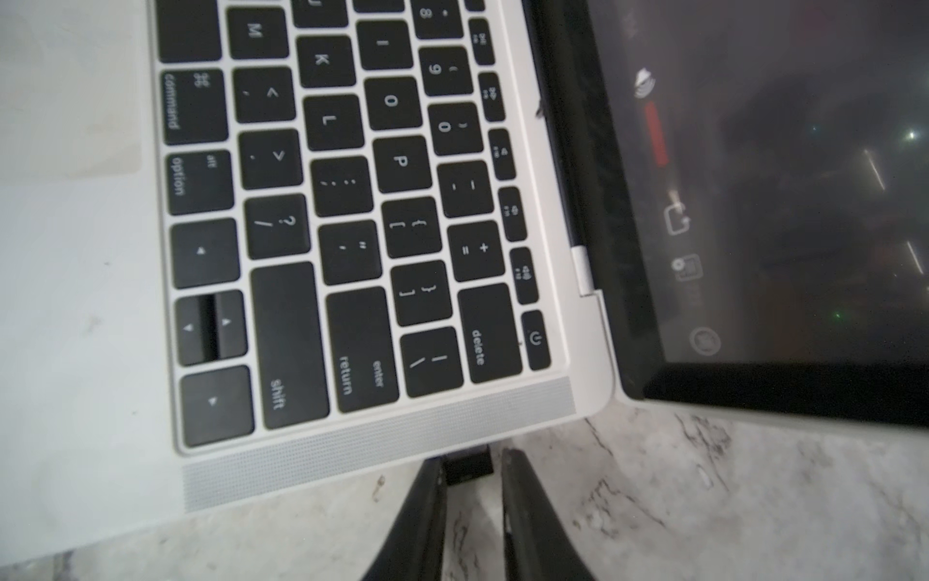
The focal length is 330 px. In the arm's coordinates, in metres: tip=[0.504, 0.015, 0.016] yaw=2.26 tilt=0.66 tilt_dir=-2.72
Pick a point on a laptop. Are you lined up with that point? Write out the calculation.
Laptop: pixel (372, 231)
Where the gripper would land if lowered vertically: (467, 470)
Error right in the image: about -0.030 m
Error up in the image: about 0.064 m
Image right, in the arm's axes = (cos(yaw), sin(yaw)) = (cos(2.26), sin(2.26)) = (-0.636, 0.772)
Image up, in the arm's axes = (-sin(yaw), cos(yaw)) = (-0.772, -0.636)
Move = error right * image right + error up * image up = -0.030 * (-0.636, 0.772) + 0.064 * (-0.772, -0.636) = (-0.030, -0.064) m
Goal = tip + move = (0.504, 0.015) + (-0.030, -0.064) = (0.474, -0.049) m
Distance to move = sqrt((-0.030)^2 + (-0.064)^2) = 0.071 m
Lined up (within 0.02 m)? 0.071 >= 0.02, so no
